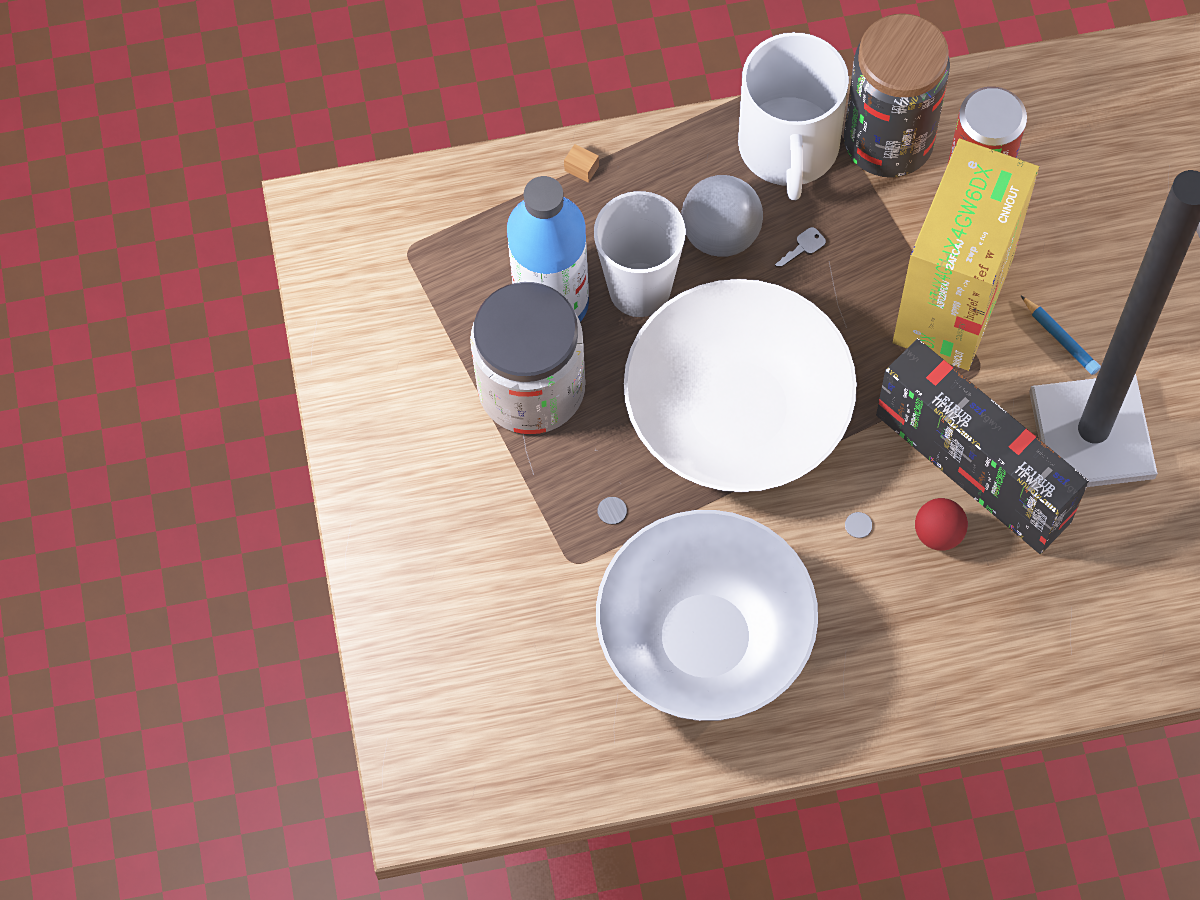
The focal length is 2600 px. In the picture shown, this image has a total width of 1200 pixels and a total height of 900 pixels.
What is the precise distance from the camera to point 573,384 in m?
2.04

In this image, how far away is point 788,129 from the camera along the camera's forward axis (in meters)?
2.08

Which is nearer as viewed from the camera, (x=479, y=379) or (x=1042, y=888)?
(x=479, y=379)

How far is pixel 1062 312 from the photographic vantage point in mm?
2121

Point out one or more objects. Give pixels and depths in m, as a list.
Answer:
- bowl (740, 385): 2.096 m

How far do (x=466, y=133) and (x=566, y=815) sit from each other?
1270 millimetres

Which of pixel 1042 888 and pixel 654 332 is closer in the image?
pixel 654 332

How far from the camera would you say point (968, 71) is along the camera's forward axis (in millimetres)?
2209

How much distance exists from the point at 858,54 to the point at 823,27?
104.9 cm

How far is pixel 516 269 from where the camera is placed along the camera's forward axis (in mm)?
2038

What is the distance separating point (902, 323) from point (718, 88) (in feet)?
3.46

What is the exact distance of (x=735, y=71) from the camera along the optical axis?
3078mm

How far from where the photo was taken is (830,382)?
207.2cm

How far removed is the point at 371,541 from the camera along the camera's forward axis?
2055 mm

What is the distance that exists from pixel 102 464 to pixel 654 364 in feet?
3.33

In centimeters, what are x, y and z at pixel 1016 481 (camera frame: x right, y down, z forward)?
(31.6, 2.4, 197.0)

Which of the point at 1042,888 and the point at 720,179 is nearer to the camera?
the point at 720,179

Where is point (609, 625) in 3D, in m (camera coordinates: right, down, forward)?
(0.007, 0.134, 1.986)
